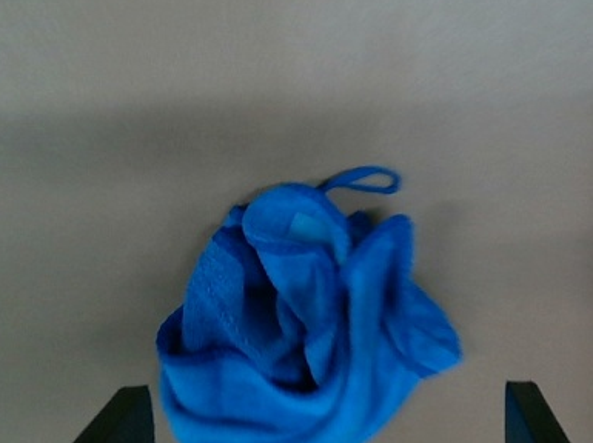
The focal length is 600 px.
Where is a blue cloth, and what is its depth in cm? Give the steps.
Location: (301, 336)
Endpoints: (162, 375), (413, 283)
Size in the image = sqrt((413 - 162)^2 + (375 - 283)^2) = 267 px
True size: about 11.4 cm
Distance from the camera = focal length * true size / size in the image = 600 * 11.4 / 267 = 25.6 cm
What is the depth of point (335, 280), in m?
0.247
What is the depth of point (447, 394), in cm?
29.5
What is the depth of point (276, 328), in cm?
25.4
